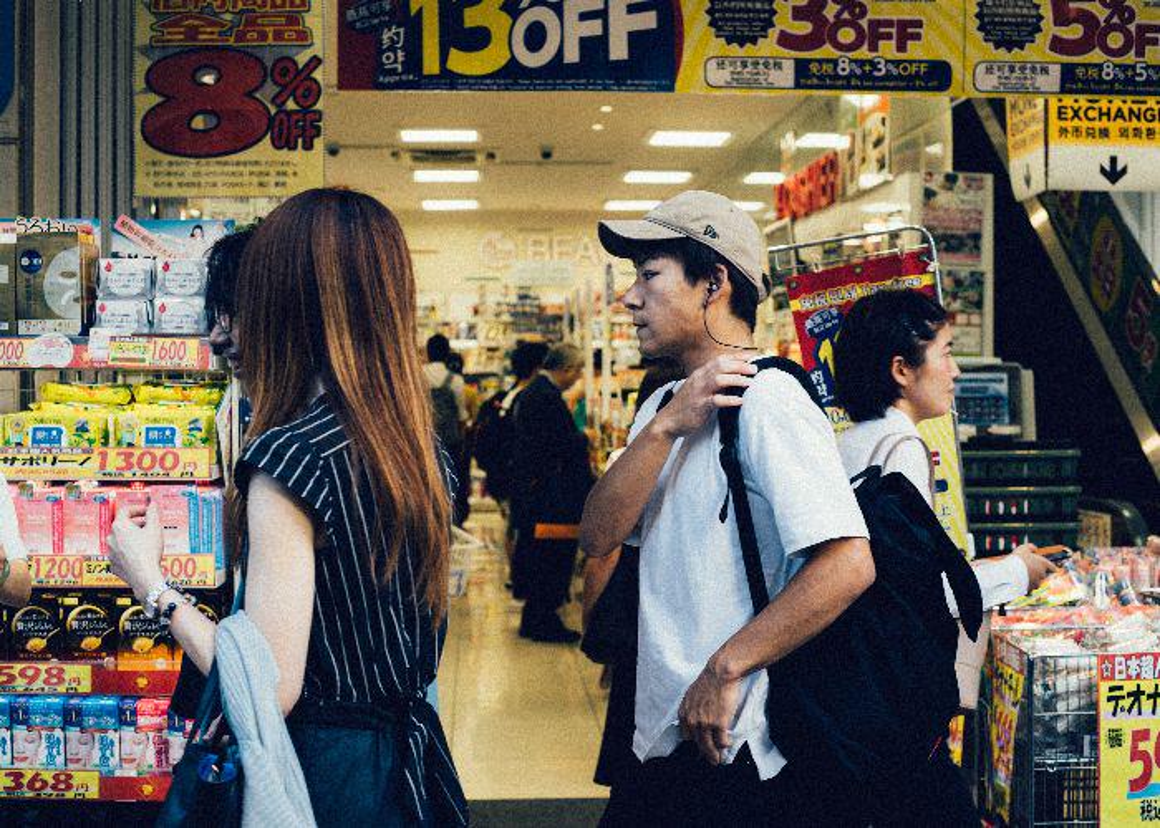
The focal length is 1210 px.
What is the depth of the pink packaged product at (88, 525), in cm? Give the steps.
Edges: (88, 488), (88, 556)
Physical size ≈ 16.8 cm
Size in pixels = 556 − 488 = 68 px
Distance = focal length × physical size / size in pixels = 1210 × 16.8 / 68 = 298.9 cm
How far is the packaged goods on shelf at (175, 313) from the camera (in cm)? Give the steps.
Edges: (152, 315), (204, 315)
Physical size ≈ 13.3 cm
Size in pixels = 204 − 152 = 52 px
Distance = focal length × physical size / size in pixels = 1210 × 13.3 / 52 = 309.5 cm
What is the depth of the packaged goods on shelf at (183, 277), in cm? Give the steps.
Edges: (155, 277), (205, 277)
Physical size ≈ 13.1 cm
Size in pixels = 205 − 155 = 50 px
Distance = focal length × physical size / size in pixels = 1210 × 13.1 / 50 = 317.0 cm
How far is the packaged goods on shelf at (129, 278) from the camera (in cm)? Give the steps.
Edges: (97, 278), (154, 278)
Physical size ≈ 14.8 cm
Size in pixels = 154 − 97 = 57 px
Distance = focal length × physical size / size in pixels = 1210 × 14.8 / 57 = 314.2 cm
